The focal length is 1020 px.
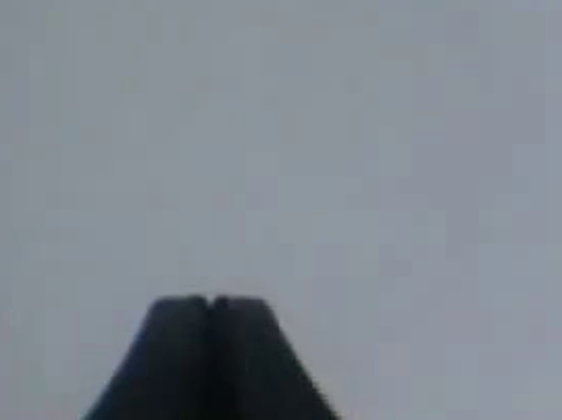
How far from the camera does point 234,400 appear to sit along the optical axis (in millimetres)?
95

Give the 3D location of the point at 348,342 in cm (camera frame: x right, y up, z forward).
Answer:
(2.9, -5.6, 45.3)

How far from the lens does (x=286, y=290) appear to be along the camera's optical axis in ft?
1.48

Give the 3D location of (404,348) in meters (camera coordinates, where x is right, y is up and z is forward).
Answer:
(0.052, -0.058, 0.451)

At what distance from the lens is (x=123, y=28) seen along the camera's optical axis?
0.42m

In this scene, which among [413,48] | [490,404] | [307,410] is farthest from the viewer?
[490,404]

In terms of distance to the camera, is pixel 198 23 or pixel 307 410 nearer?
pixel 307 410

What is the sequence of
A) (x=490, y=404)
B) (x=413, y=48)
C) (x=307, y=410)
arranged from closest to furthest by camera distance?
1. (x=307, y=410)
2. (x=413, y=48)
3. (x=490, y=404)

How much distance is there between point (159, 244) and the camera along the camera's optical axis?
0.45 m

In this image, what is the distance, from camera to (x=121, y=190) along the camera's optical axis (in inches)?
17.58

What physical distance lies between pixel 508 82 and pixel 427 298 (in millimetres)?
98

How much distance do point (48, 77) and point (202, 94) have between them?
2.68 inches

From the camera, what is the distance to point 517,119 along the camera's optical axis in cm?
41.7

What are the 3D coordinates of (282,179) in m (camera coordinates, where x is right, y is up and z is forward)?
(0.000, 0.013, 0.436)

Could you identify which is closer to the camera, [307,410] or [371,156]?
[307,410]

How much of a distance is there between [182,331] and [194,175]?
0.34 metres

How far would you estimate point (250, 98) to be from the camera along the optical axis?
427 mm

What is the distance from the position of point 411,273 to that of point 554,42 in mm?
112

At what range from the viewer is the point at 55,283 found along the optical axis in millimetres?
462

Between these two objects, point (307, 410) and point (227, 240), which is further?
point (227, 240)

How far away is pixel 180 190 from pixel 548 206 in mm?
152

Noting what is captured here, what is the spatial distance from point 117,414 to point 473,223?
13.97 inches

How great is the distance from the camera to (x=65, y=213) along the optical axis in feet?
1.48
